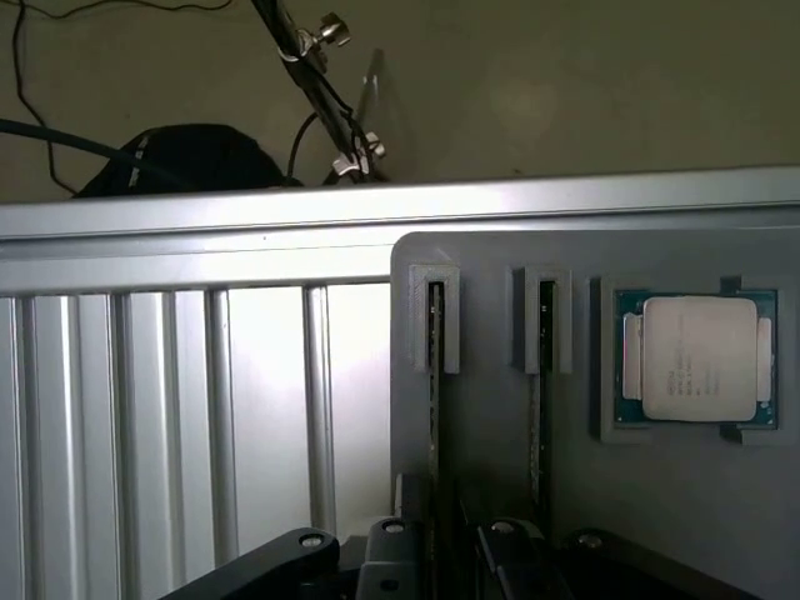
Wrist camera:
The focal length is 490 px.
**Measure the width of the processor chip from the image. (Unit: cm) Reply in plain English.**
Approximately 3.8 cm.

**Which sits further from the lens, the processor chip or the table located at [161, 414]? Reply in plain English.**
The table, it's more distant.

**What depth would a depth sensor at the camera report for the grey holder plate (cm)? Reply in plain English.**
Somewhere near 17.8 cm.

**Along the viewing direction, how far away is the ram (cm)? Reply in plain English.**
16.3 cm, roughly.

